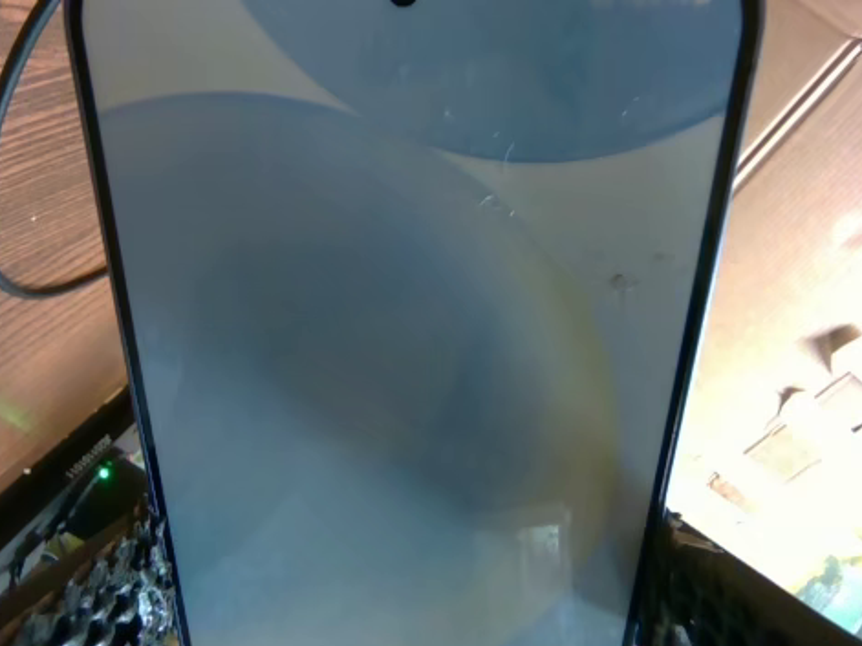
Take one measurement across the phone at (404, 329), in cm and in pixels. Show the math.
Actual span: about 7.5 cm
Edges: (123, 329), (700, 329)
Apparent span = 700 - 123 = 577 px
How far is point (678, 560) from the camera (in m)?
0.081
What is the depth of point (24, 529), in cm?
37.8
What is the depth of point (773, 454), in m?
0.924
